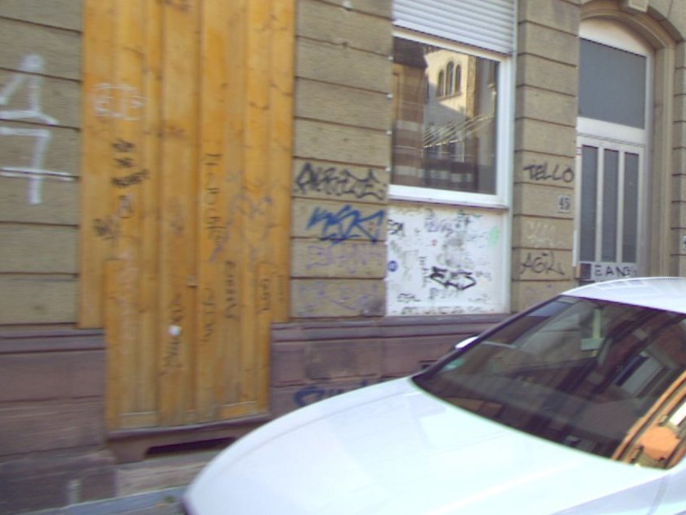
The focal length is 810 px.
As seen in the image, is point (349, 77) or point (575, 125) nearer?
point (349, 77)

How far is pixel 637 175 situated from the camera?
798cm

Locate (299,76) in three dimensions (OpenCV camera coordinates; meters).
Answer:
(-0.26, -1.19, 5.74)

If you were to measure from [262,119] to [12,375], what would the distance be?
2142 mm

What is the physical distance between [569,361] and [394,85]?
3.59 m

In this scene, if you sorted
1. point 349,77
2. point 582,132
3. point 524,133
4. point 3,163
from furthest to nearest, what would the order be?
point 582,132 → point 524,133 → point 349,77 → point 3,163

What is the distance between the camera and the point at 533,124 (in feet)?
22.4

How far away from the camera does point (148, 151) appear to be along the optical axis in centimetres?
535

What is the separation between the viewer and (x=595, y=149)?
7590 millimetres

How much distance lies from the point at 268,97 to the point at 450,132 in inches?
82.4

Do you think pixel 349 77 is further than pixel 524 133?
No

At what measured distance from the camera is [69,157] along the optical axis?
506 cm

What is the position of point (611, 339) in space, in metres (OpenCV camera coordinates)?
(1.38, 0.41, 4.02)

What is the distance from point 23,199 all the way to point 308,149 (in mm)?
1782

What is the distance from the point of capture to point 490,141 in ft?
23.7

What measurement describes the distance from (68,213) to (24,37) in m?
0.96

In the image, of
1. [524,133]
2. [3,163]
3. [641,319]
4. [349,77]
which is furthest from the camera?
[524,133]

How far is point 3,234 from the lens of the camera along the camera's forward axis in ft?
16.0

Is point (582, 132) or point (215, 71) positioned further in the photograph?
point (582, 132)

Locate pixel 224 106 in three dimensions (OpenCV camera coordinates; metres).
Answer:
(-0.73, -0.94, 5.55)

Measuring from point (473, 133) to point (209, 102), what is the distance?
2.65 metres

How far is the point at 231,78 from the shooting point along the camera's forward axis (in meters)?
5.52

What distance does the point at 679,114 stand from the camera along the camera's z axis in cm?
796
